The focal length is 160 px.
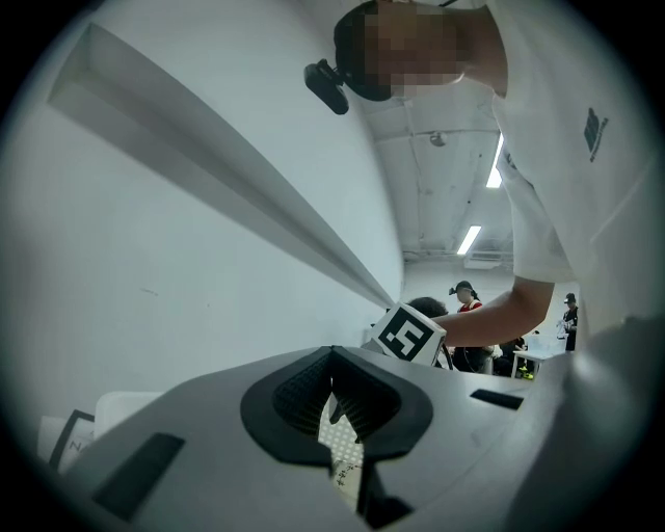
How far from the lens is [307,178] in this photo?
1.848 ft

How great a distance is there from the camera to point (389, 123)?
1357mm

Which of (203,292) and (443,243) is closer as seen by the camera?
(203,292)

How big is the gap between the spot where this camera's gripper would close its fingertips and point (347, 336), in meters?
1.344

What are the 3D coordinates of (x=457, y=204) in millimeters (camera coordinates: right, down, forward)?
(2188, -1057, 2222)

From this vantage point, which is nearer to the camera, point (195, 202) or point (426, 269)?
point (195, 202)

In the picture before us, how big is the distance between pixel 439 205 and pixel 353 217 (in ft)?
7.756

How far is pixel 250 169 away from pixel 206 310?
0.470 meters

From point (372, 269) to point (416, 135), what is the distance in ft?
5.360

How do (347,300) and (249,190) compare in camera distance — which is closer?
(249,190)

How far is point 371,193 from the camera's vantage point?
1357 mm

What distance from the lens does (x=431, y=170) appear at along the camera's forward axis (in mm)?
1836

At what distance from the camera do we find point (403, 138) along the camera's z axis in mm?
1486

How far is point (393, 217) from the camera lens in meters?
2.513

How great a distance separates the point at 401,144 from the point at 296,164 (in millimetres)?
1825

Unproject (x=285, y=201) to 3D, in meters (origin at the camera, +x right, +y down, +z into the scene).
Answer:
(-0.186, -0.249, 0.577)

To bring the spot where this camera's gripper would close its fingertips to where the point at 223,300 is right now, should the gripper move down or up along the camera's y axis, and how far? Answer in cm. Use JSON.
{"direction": "down", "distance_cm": 6.7}

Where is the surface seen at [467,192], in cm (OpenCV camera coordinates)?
(217.9, -116.5, 195.2)

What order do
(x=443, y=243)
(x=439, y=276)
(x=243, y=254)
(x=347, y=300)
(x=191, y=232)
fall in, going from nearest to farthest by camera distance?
(x=191, y=232) < (x=243, y=254) < (x=347, y=300) < (x=443, y=243) < (x=439, y=276)

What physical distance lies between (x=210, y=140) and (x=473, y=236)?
3649 millimetres

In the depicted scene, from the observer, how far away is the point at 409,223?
2968 mm

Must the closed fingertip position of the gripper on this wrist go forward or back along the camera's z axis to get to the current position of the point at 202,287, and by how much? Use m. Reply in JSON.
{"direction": "forward", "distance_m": 0.281}

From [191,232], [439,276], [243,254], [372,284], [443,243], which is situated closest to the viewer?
[191,232]

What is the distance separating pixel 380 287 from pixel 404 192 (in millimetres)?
1657

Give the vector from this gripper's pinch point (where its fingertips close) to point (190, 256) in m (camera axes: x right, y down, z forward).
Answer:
(-0.417, -0.077, 0.252)

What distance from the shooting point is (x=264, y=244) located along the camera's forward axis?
59.6cm

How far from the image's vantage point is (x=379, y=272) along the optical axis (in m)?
1.594
